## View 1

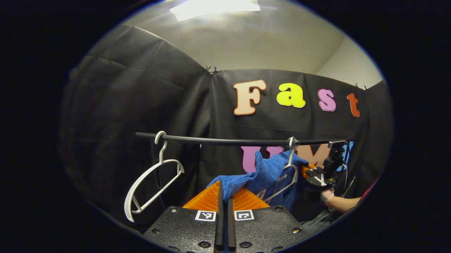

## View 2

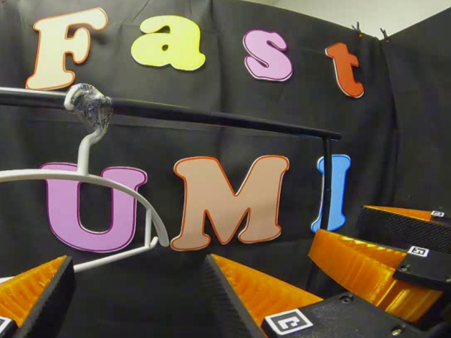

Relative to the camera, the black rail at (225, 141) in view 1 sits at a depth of 0.255 m.
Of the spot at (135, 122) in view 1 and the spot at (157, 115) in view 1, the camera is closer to the spot at (135, 122) in view 1.
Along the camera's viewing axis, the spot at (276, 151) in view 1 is 0.706 m out.
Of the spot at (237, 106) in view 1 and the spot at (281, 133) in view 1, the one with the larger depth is the spot at (237, 106) in view 1.
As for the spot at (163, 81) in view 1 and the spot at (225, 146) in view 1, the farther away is the spot at (225, 146) in view 1.
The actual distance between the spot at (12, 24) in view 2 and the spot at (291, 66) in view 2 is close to 0.927 m.
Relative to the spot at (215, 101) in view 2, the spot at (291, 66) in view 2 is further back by 0.117 m.
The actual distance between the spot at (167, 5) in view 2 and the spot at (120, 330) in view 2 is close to 1.128 m.
